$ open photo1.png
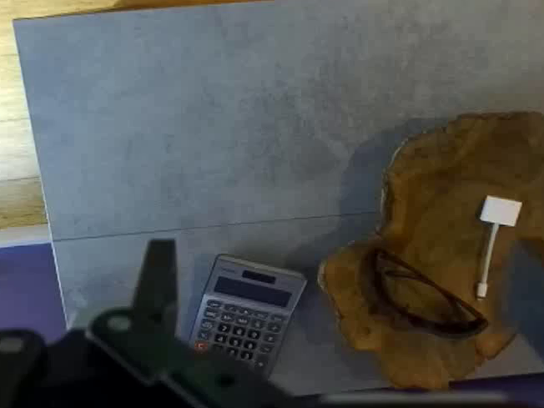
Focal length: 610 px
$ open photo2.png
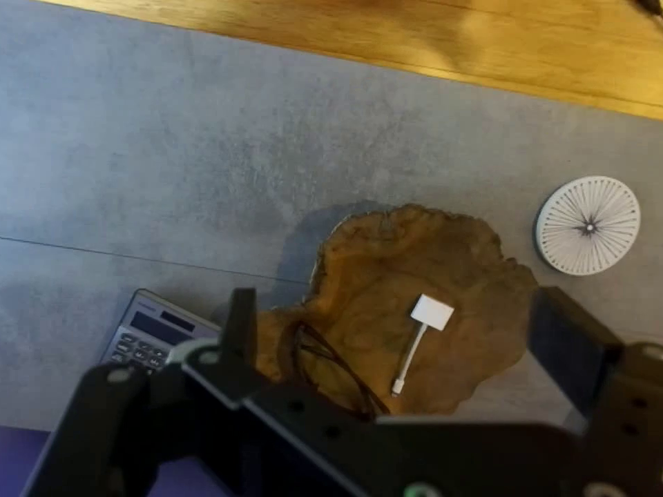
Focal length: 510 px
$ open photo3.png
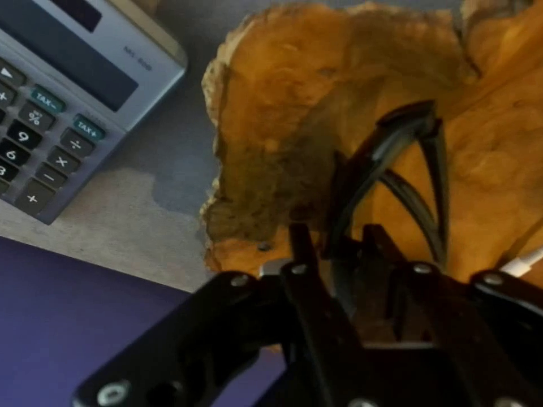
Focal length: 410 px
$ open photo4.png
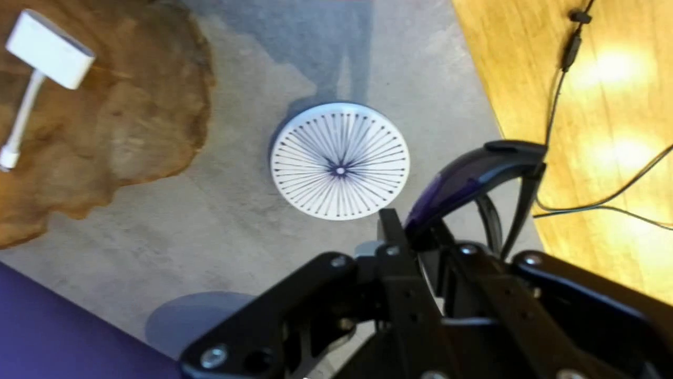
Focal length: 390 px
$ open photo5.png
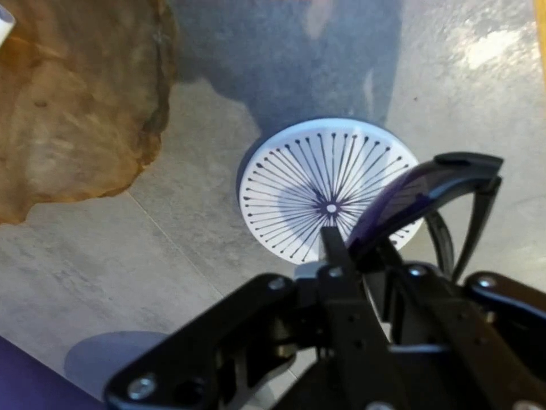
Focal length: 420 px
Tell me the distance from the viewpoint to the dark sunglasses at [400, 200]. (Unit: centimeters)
14.0 centimeters
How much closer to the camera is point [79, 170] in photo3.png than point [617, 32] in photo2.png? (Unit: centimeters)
99.2 centimeters
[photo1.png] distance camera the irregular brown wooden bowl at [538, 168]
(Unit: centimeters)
63.4 centimeters
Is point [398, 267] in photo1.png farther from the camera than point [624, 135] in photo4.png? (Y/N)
N
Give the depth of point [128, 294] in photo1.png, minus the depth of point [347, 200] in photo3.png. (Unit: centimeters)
49.9 centimeters
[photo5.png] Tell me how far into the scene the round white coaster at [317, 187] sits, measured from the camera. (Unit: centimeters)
22.5 centimeters
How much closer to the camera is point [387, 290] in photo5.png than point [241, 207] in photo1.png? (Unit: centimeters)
50.4 centimeters
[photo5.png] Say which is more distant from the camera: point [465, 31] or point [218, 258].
Point [218, 258]
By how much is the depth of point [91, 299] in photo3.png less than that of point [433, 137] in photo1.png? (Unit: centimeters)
31.6 centimeters
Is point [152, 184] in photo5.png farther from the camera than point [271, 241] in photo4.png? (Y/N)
N
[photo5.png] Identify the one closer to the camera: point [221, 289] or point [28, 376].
Point [221, 289]
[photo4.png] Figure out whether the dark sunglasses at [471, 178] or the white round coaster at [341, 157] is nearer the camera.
The dark sunglasses
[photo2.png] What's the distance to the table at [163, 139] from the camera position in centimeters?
47.3 centimeters
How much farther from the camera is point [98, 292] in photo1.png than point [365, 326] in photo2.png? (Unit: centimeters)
11.4 centimeters
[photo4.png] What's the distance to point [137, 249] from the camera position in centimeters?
35.4 centimeters
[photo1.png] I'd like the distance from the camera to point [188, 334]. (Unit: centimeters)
68.0 centimeters
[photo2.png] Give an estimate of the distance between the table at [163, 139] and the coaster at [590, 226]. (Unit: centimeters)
43.4 centimeters
